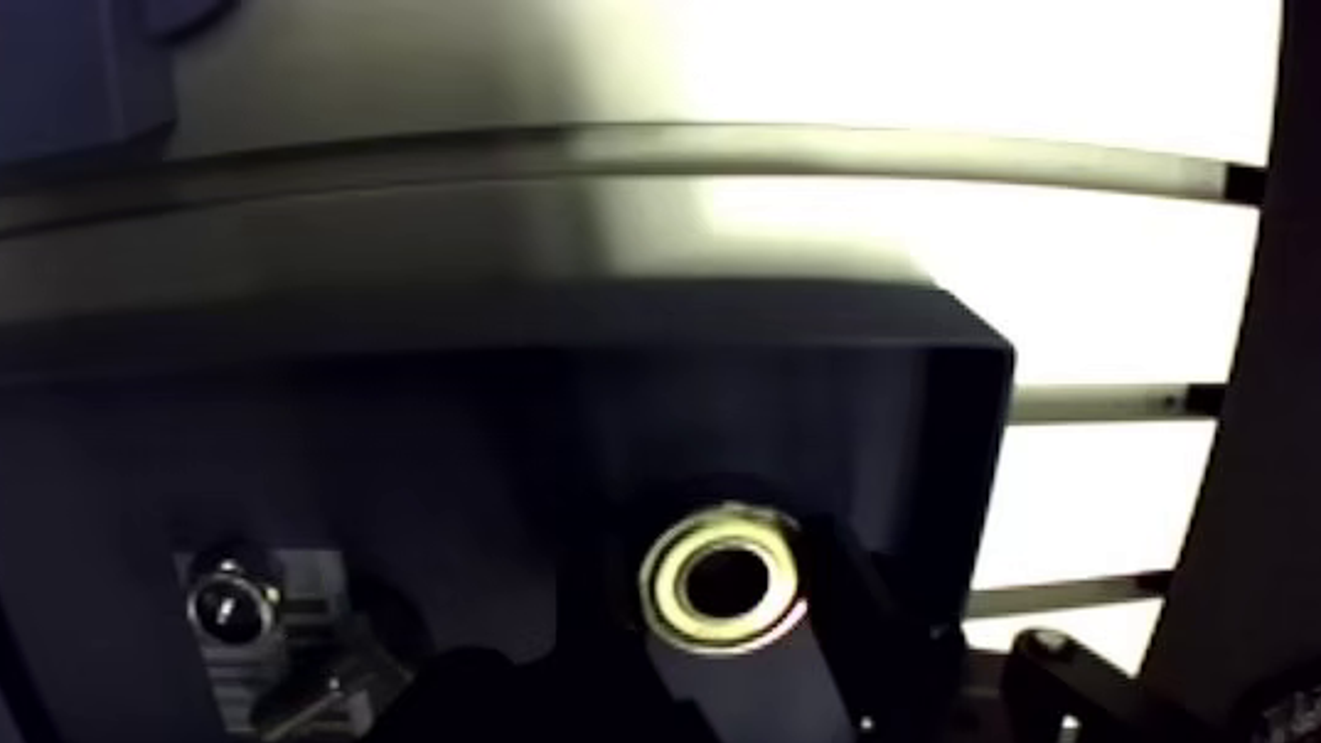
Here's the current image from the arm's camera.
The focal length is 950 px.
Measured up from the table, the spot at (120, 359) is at 27 mm.
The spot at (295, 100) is 0 mm above the table.
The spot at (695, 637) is 17 mm above the table.
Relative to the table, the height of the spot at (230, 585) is 17 mm.
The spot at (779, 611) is 17 mm above the table.
